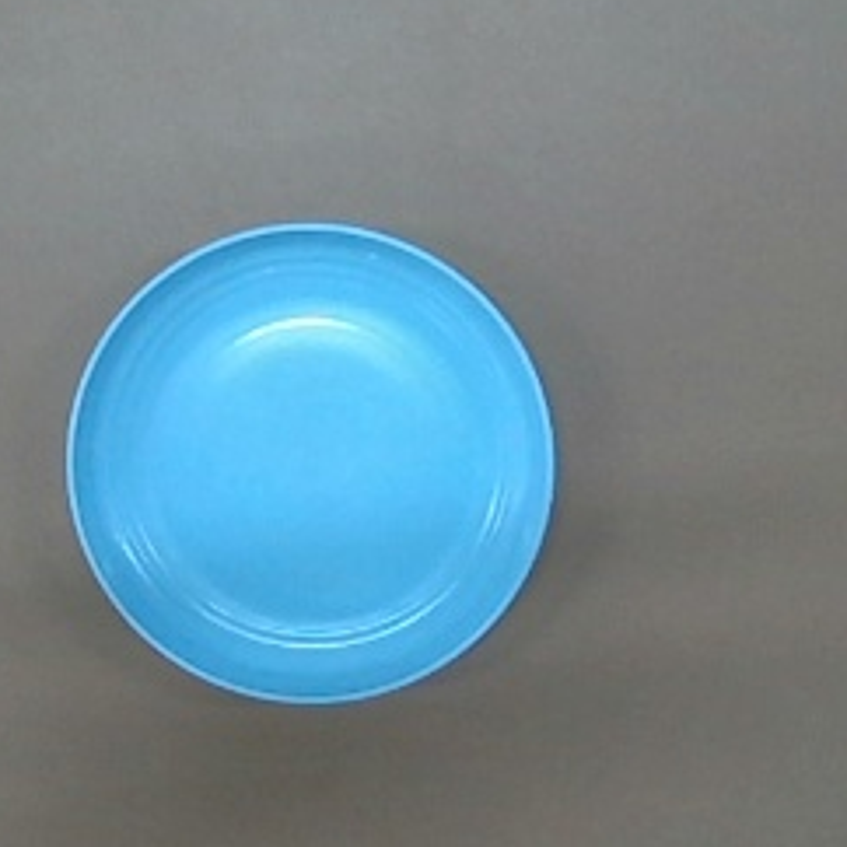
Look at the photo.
Could you tell me the width of the blue plate at column 313, row 449? A rough figure will do. Write numbers in words.
Twenty centimetres
The blue plate at column 313, row 449 — depth? A rough figure will do. Write numbers in words.
Fifty-seven centimetres
